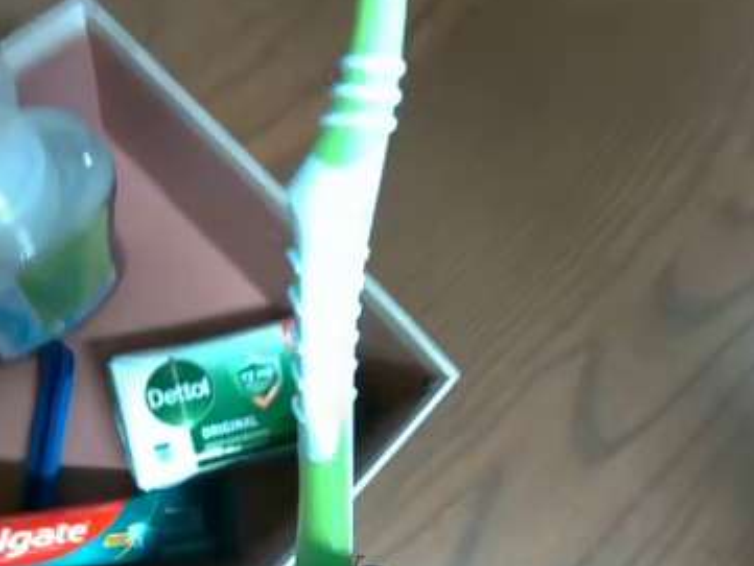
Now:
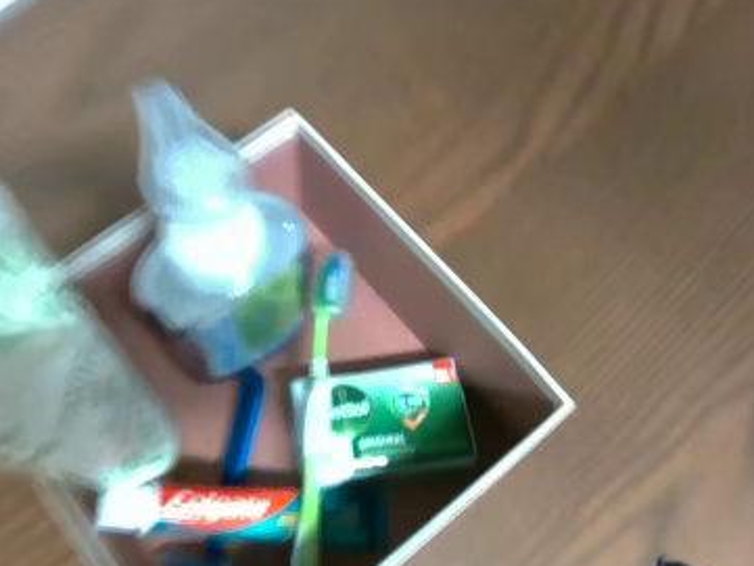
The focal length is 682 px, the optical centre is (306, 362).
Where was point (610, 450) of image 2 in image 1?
[436, 418]
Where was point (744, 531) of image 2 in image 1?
[563, 505]
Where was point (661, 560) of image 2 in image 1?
[480, 539]
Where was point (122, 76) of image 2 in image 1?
out of view
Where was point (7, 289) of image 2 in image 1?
out of view
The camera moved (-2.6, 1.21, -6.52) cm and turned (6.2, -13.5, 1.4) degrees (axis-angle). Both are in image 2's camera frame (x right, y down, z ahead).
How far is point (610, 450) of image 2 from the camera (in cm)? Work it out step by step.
In image 1: (436, 418)
Lens distortion: small
Without the rotation = (436, 418) rotated by (-6.2, 13.5, -1.4) degrees = (620, 495)
Parallax in y = 495 - 450 = 45 px
Pixels from centre = 495 - 362 = 133 px
Depth = (focal length * move down - pixels from centre * move ahead) / parallax = (682 * 1.21 - 133 * (-6.52)) / 45 = (825.22 - (-867.16)) / 45 = 1692.38 / 45 = 37.6 cm
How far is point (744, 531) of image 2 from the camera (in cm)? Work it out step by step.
In image 1: (563, 505)
Lens distortion: small
Without the rotation = (563, 505) rotated by (-6.2, 13.5, -1.4) degrees = (786, 600)
Parallax in y = 600 - 531 = 69 px
Pixels from centre = 600 - 362 = 238 px
Depth = (focal length * move down - pixels from centre * move ahead) / parallax = (682 * 1.21 - 238 * (-6.52)) / 69 = (825.22 - (-1551.76)) / 69 = 2376.98 / 69 = 34.4 cm
